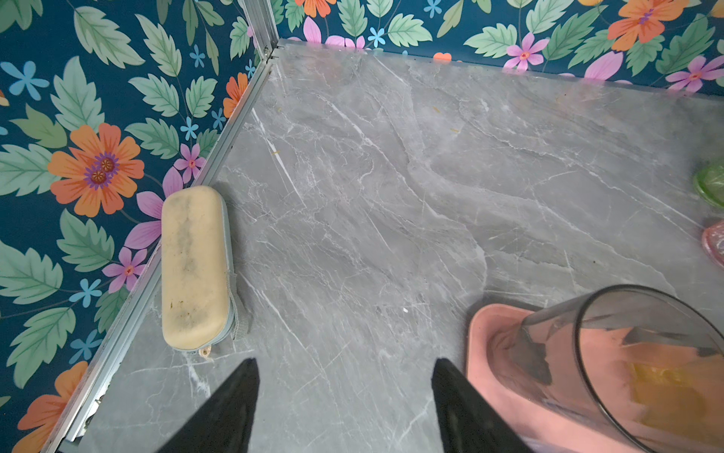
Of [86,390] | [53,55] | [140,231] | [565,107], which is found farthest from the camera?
[565,107]

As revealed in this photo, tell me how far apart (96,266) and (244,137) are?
25.1 centimetres

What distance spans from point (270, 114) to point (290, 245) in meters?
0.22

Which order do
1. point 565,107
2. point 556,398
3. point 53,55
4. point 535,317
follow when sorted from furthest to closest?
point 565,107 → point 53,55 → point 535,317 → point 556,398

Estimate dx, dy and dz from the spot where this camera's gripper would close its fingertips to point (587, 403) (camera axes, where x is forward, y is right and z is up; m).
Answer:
(0.042, 0.130, -0.037)

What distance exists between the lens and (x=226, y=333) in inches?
10.53

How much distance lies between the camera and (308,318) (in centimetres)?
29.3

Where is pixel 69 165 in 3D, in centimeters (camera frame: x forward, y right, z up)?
(27.2, -29.9, 6.4)

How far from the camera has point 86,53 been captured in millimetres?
269

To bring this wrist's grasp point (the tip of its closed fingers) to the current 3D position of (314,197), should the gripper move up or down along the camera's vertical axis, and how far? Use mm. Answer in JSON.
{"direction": "up", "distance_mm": 92}

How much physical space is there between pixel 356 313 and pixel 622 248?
326 millimetres

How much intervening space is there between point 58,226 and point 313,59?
1.403 feet

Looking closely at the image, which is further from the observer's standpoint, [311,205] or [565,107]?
[565,107]

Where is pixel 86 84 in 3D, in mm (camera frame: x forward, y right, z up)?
(274, -282, 147)

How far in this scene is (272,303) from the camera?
302mm

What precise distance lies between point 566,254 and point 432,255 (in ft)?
0.52

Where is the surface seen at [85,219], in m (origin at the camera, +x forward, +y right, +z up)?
(0.297, -0.307, 0.011)

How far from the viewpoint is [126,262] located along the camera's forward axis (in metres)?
0.35

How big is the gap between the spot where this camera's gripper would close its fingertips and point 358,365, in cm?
19.8

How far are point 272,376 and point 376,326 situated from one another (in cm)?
12.2

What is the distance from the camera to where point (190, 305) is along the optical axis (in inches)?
10.22

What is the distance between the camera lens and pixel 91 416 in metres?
0.28

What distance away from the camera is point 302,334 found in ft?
0.94

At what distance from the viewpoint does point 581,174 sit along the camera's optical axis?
344mm

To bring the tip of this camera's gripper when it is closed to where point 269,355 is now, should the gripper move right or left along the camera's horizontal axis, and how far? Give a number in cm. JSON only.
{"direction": "left", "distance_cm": 8.5}

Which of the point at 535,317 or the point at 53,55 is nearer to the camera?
the point at 535,317

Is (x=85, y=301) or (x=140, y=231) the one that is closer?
(x=85, y=301)
